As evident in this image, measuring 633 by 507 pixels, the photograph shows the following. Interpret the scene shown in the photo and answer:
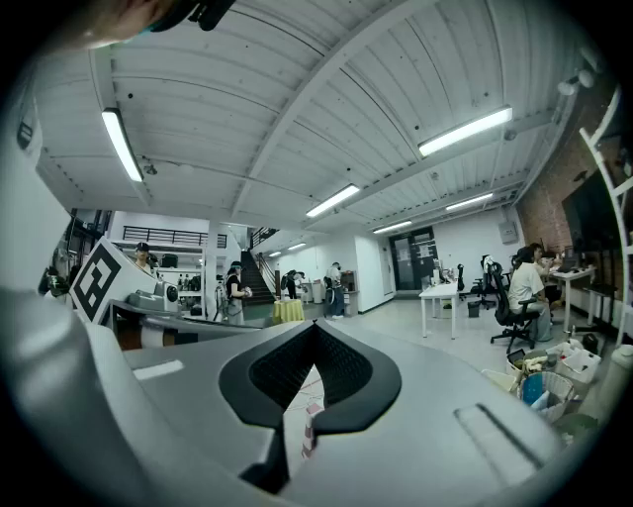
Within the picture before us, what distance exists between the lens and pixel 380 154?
1.90 meters

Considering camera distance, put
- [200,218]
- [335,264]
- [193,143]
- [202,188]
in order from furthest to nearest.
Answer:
[335,264], [200,218], [202,188], [193,143]

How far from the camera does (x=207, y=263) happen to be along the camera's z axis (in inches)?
107.11

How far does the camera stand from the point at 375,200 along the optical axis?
3.35 meters

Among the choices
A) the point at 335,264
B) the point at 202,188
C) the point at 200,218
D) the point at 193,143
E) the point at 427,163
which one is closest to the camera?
the point at 193,143

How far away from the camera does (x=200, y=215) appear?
2732 millimetres

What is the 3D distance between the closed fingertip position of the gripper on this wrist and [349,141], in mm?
2168

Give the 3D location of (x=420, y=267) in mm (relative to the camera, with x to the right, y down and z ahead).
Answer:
(3629, 698, 4602)

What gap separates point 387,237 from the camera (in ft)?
19.12

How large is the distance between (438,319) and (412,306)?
57.64 inches

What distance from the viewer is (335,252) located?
4984 mm

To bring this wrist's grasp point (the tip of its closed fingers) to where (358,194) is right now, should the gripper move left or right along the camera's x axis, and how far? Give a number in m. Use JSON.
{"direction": "right", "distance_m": 0.843}

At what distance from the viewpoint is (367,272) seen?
453.4 centimetres

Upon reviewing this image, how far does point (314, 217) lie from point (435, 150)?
314.1 centimetres

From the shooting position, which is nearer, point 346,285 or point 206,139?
point 206,139

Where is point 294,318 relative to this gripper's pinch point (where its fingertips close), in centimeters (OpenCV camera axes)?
(-48.2, 143.3, 285.0)

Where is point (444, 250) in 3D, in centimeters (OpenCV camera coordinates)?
(410.9, 6.7, 396.5)

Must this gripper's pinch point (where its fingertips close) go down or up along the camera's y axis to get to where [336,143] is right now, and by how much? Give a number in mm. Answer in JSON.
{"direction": "up", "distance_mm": 1419}

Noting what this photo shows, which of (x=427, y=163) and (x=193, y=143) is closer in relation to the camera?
(x=193, y=143)

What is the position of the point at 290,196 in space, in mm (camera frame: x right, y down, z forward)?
(-554, -1051, 2932)

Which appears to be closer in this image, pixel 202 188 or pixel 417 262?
pixel 202 188

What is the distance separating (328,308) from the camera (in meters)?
4.05

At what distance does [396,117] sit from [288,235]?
171.96 inches

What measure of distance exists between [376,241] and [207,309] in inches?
212.69

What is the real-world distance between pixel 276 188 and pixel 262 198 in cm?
65.7

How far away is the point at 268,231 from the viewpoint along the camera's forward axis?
16.870ft

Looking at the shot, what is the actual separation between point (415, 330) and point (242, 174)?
4175mm
